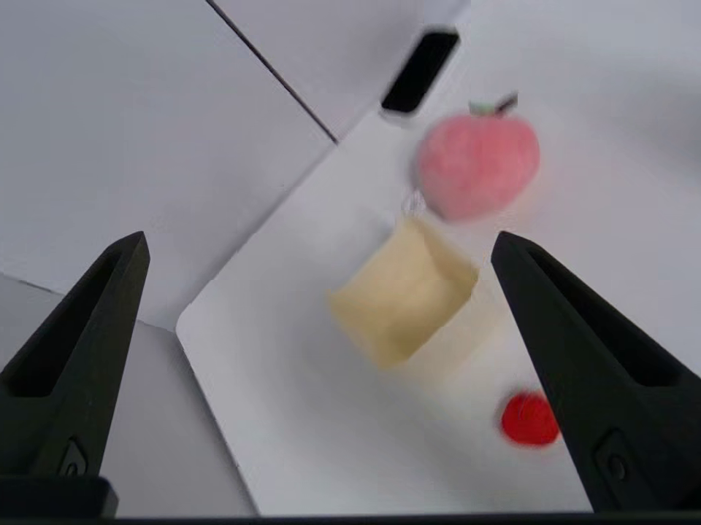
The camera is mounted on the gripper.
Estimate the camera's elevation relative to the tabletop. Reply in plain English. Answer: The lens's height over the tabletop is 48.3 centimetres.
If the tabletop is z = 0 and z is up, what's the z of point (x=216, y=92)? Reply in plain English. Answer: Relative to the tabletop, the height of point (x=216, y=92) is 19.2 centimetres.
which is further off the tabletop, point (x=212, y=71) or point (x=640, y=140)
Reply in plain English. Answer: The one that's higher is point (x=212, y=71).
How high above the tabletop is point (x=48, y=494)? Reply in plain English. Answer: Point (x=48, y=494) is 44.8 centimetres above the tabletop.
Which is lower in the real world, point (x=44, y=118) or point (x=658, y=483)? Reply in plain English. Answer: The one that's lower is point (x=44, y=118).
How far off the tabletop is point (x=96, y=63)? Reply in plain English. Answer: Point (x=96, y=63) is 31.5 centimetres above the tabletop.
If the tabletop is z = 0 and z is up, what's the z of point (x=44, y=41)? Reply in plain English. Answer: Measured up from the tabletop, point (x=44, y=41) is at 36.2 centimetres.
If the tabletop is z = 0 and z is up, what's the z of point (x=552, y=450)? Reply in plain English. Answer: Point (x=552, y=450) is 0.0 centimetres above the tabletop.
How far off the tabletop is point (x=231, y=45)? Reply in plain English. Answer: Measured up from the tabletop, point (x=231, y=45) is at 21.6 centimetres.
